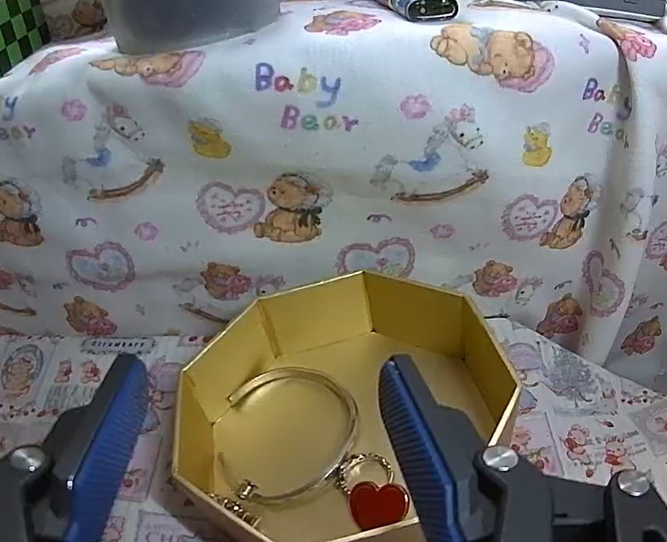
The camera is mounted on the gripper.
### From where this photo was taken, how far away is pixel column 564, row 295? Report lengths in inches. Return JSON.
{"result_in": 9.6}

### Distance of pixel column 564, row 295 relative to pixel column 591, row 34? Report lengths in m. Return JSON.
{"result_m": 0.139}

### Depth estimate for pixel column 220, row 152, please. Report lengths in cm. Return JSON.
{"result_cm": 17.9}

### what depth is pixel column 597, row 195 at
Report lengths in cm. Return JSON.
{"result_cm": 20.4}

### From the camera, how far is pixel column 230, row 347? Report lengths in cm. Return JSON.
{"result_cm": 20.0}

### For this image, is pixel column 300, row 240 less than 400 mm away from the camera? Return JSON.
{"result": true}

